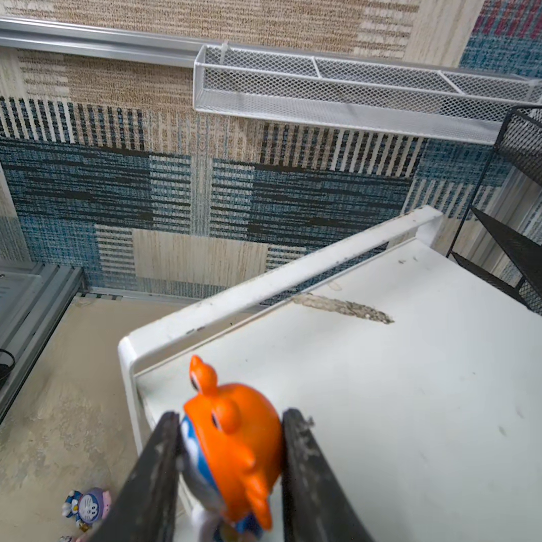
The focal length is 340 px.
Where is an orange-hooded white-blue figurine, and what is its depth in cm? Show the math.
Location: (230, 423)
Endpoints: (186, 451), (282, 451)
Apparent span = 282 - 186 = 96 px
True span ≈ 2.3 cm
Depth = focal length · true span / apparent span = 340 · 2.3 / 96 = 8.1 cm
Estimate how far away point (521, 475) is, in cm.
12.0
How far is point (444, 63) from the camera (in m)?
0.453
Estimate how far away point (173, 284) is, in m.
0.698
